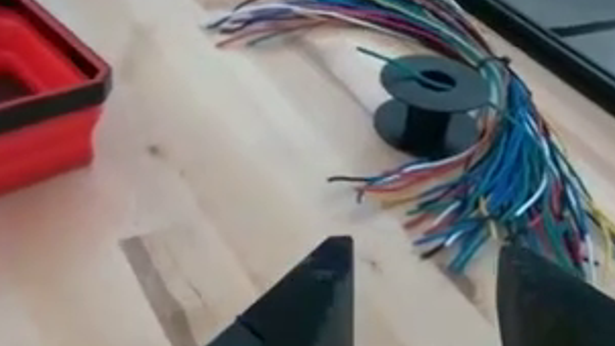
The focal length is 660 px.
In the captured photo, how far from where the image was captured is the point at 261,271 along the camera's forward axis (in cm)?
30.4

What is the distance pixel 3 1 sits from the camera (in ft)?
1.20

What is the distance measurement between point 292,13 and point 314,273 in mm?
426

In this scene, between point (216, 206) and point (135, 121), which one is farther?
point (135, 121)

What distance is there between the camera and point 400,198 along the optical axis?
354 millimetres

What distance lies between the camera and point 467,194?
35.2 cm

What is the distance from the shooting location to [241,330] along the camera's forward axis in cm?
7.3

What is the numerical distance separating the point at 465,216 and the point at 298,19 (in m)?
0.23

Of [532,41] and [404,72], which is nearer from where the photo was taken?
[404,72]

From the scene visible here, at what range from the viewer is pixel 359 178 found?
1.179 ft

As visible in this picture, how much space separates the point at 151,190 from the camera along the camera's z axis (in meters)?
0.34

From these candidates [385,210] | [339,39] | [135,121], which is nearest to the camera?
[385,210]

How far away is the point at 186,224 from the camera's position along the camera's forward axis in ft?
1.05

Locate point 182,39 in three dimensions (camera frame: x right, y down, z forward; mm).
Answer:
(-84, -91, 454)

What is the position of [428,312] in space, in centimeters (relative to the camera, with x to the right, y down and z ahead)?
(5.6, 6.4, 29.8)

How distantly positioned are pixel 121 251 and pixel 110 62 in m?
0.16

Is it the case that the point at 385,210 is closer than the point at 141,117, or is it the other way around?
the point at 385,210

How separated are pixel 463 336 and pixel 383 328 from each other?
0.119ft

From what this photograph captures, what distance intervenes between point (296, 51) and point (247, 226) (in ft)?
0.59

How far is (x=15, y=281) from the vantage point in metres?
0.28

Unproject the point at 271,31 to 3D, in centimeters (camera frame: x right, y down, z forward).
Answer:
(-2.5, -10.3, 48.2)

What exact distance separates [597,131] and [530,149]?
99 millimetres

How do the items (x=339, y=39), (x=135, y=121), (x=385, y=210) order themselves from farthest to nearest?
(x=339, y=39)
(x=135, y=121)
(x=385, y=210)
